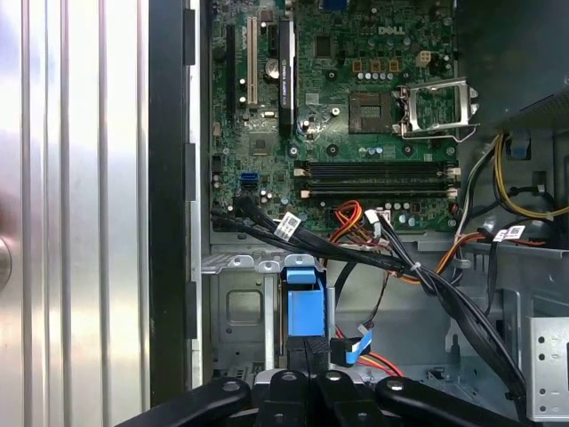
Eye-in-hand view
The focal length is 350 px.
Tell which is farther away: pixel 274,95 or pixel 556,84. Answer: Pixel 274,95
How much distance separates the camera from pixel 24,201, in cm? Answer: ~36.1 centimeters
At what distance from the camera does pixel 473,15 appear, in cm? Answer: ~33.4 centimeters
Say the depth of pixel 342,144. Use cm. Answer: ~35.1 centimeters
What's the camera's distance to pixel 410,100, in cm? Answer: ~34.6 centimeters
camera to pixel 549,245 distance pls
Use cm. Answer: ~33.7 centimeters
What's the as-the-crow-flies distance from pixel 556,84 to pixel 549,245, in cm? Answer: ~17.0 centimeters
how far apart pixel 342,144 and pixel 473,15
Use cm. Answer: ~17.4 centimeters
